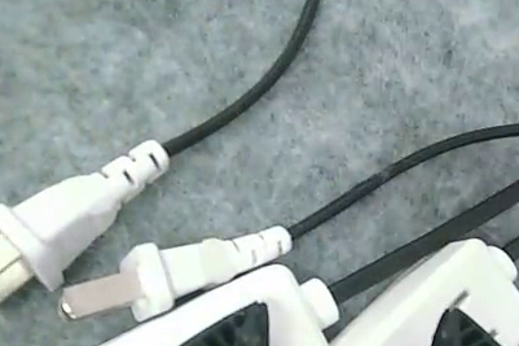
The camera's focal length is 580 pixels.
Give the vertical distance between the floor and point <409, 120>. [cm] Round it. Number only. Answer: 0
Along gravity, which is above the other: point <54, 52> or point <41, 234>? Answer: point <41, 234>
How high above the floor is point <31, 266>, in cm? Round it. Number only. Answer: 2
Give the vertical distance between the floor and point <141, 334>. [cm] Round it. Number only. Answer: 2
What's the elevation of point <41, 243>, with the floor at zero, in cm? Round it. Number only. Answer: 2
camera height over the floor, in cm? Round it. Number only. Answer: 14
